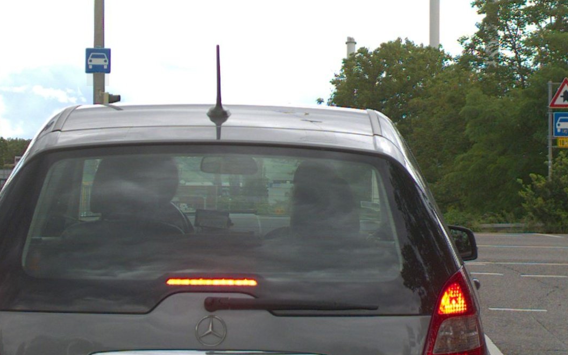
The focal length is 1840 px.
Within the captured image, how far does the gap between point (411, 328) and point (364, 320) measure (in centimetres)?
18

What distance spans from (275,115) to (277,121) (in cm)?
14

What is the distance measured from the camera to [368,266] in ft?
17.1

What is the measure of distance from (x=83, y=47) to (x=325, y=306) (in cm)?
3883

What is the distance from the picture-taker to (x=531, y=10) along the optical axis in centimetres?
7252

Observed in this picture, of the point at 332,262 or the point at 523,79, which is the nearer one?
the point at 332,262

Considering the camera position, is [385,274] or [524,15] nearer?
[385,274]

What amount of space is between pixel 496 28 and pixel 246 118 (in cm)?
6880

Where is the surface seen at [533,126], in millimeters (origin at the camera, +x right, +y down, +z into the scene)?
(8243, -1690, 60748)

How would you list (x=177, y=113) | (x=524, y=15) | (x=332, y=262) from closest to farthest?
(x=332, y=262), (x=177, y=113), (x=524, y=15)

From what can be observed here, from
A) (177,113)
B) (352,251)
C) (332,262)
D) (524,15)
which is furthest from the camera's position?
(524,15)

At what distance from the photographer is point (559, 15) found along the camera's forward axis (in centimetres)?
7432

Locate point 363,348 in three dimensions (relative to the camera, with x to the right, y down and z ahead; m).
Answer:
(0.22, 0.47, 5.07)

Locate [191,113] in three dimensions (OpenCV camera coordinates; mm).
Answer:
(-309, -213, 6177)

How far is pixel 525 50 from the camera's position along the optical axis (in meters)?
74.7

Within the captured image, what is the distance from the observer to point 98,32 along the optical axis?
43.4m

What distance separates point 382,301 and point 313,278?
206mm

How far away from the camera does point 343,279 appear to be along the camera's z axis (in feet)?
17.1

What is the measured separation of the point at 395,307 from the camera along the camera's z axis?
512cm

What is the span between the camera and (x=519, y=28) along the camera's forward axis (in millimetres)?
73444

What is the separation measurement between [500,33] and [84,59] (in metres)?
34.7

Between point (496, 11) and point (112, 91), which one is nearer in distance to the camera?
point (112, 91)

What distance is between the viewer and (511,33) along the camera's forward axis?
74899 millimetres
